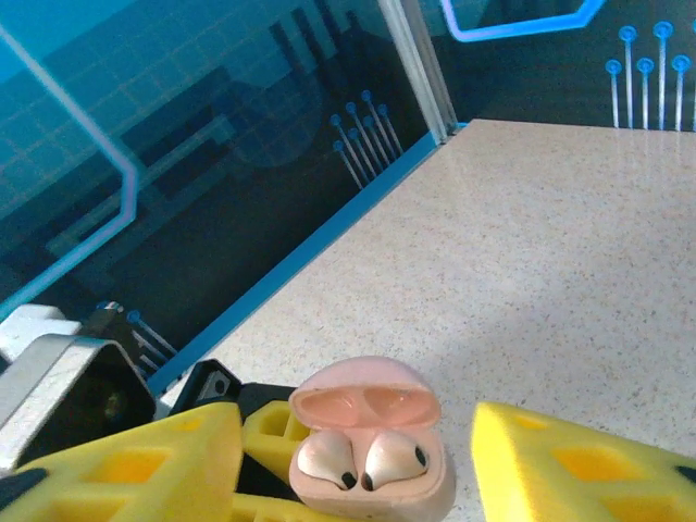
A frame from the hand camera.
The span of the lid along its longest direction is 0.042 m.
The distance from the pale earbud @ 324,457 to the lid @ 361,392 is 0.021 m.
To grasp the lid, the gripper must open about 0.021 m.
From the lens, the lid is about 0.124 m away.
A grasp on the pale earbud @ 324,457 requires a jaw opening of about 0.016 m.
